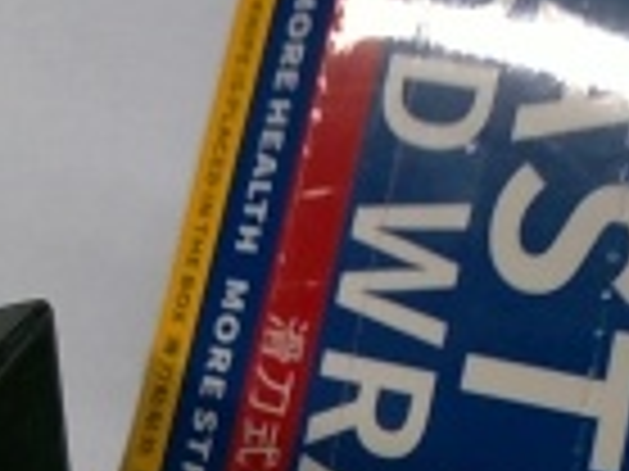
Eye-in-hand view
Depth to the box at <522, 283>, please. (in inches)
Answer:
3.1 inches
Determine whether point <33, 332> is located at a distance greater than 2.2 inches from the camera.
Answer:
yes
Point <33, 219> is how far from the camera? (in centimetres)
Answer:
16.1 centimetres
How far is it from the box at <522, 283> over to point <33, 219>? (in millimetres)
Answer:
102 millimetres
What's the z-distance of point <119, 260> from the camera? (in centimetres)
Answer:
15.5 centimetres
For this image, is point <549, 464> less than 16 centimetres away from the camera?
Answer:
yes
